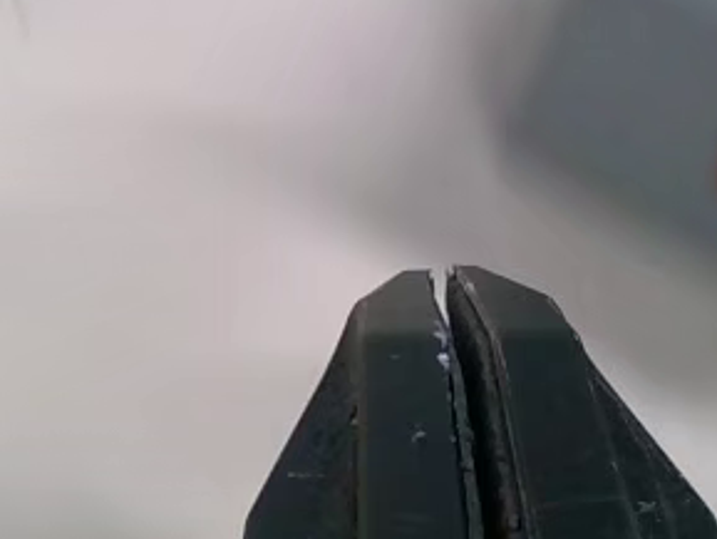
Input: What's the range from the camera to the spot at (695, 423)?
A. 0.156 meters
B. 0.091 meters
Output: A
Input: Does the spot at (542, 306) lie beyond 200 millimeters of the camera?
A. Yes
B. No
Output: B
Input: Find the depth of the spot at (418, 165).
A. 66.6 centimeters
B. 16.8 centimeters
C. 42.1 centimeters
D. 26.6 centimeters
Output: B
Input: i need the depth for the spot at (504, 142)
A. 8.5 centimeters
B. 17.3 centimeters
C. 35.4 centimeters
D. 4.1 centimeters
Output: B
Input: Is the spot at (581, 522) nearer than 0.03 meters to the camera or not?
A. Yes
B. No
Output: B
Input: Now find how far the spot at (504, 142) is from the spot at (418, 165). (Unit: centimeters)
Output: 1.7 centimeters
